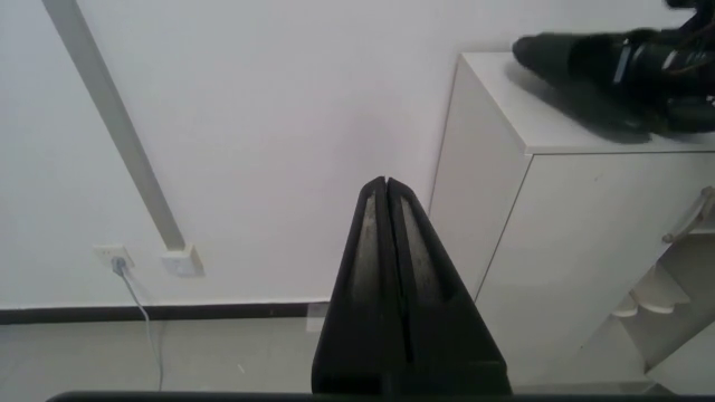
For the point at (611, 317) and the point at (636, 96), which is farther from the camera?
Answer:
The point at (611, 317).
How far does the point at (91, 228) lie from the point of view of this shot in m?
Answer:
Around 0.733 m.
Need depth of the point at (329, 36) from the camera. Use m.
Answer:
Around 0.510 m.
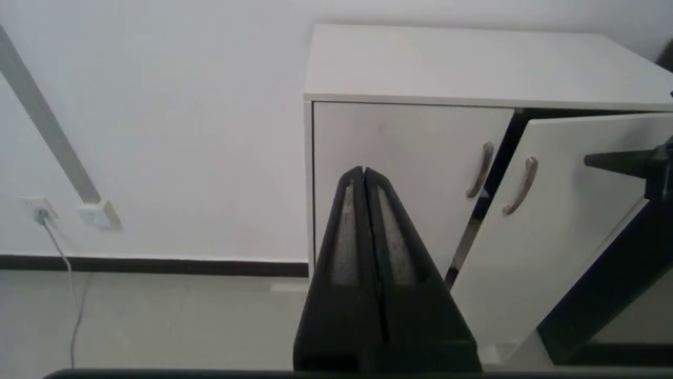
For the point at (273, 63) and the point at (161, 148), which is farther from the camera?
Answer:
The point at (161, 148).
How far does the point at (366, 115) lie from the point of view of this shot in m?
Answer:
Around 0.376 m.
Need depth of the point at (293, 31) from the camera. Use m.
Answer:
Around 0.564 m.
